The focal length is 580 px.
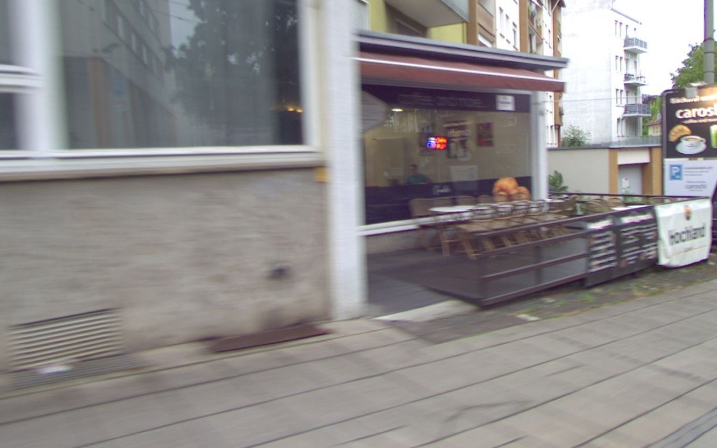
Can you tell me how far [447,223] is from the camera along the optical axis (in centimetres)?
936

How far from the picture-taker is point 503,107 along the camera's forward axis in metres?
11.3

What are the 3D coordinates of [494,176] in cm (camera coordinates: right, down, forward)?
(309, -105, 1298)

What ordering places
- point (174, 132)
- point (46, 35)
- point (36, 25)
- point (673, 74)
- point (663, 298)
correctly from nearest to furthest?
point (36, 25), point (46, 35), point (174, 132), point (663, 298), point (673, 74)

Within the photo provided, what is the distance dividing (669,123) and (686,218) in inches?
94.5

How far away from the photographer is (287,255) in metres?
5.48

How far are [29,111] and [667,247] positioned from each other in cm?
845

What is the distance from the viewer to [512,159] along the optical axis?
12.5m

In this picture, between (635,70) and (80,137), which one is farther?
(635,70)

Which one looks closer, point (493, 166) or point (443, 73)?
point (443, 73)

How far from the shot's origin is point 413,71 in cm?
818

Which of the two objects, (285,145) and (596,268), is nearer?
(285,145)

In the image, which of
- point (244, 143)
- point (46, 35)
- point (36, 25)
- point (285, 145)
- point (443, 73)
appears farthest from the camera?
point (443, 73)

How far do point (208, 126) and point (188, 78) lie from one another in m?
0.44

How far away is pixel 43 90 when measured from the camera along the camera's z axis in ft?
14.4

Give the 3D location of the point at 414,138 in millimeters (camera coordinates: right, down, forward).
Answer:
(1482, -2145, 15018)

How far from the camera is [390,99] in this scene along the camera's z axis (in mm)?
9585

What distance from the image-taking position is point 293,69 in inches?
239

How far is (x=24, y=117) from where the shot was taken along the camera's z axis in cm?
431

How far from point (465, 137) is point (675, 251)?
5790 millimetres

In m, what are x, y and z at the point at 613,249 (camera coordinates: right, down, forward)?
(3.47, 0.33, 7.74)

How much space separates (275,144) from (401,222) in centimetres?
427

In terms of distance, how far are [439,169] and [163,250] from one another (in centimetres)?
1034
